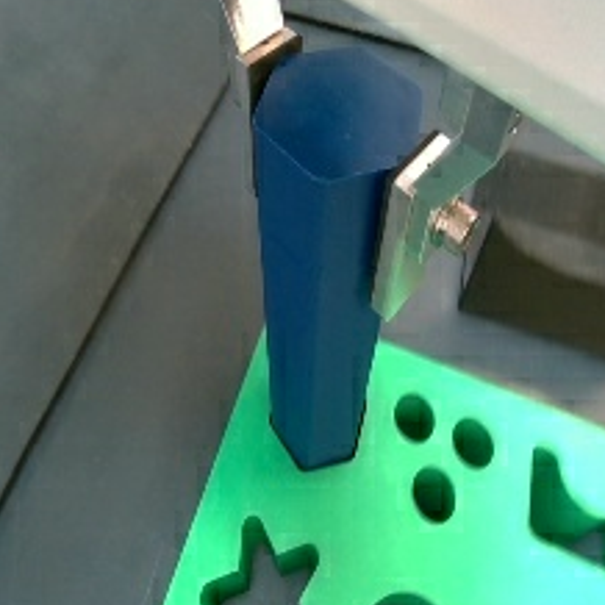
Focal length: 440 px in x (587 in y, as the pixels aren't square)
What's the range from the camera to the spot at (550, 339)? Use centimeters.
Around 31.8 centimeters.
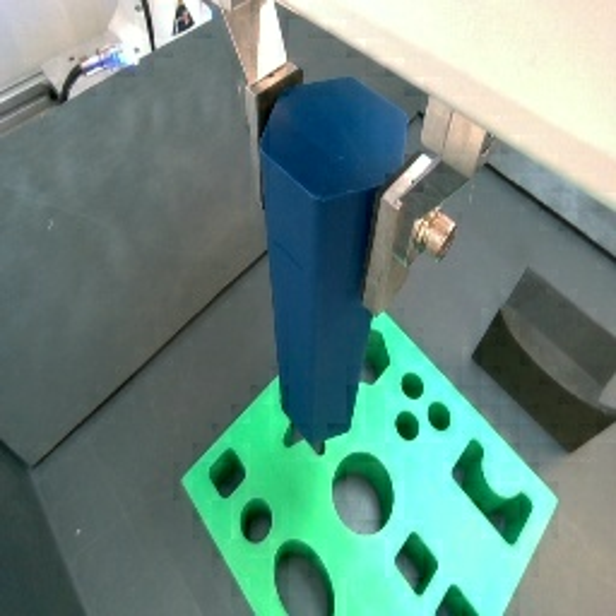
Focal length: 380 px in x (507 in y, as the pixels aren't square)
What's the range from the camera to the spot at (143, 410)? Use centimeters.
Around 40.8 centimeters.
